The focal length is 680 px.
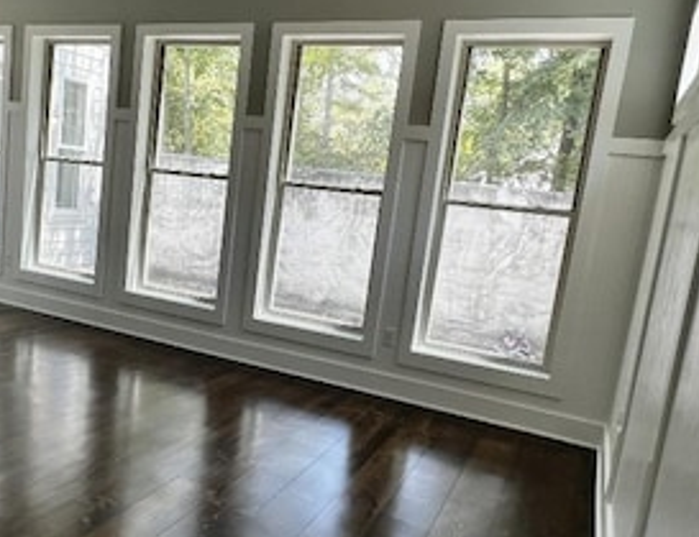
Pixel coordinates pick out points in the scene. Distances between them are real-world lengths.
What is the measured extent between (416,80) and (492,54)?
1.44ft

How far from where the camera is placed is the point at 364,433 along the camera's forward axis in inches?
148

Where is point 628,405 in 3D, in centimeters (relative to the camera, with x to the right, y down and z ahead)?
(110, 57, 309)

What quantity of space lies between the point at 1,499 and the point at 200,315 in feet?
8.35

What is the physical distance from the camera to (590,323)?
4043mm

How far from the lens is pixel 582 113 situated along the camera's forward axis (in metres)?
4.10

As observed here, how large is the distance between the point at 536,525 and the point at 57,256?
13.9ft

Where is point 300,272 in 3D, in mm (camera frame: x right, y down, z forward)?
(-379, 32, 4744)

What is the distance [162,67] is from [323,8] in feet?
4.45

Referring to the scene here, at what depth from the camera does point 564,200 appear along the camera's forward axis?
13.6 feet

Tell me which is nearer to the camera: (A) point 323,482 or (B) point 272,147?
(A) point 323,482

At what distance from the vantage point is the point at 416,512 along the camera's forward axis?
294 centimetres

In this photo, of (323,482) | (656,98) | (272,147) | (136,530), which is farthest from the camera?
(272,147)

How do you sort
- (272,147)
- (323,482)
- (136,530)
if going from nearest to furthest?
(136,530) < (323,482) < (272,147)

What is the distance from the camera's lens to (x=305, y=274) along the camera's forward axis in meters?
4.73

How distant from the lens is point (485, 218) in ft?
14.1

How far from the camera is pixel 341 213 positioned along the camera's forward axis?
4.59m

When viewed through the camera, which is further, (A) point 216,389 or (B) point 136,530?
(A) point 216,389

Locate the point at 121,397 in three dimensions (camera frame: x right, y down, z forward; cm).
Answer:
(-132, 75, 372)

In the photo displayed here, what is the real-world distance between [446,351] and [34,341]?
9.20ft

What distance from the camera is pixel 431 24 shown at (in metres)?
4.23

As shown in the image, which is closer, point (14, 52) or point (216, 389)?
point (216, 389)

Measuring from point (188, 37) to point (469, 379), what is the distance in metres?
3.03
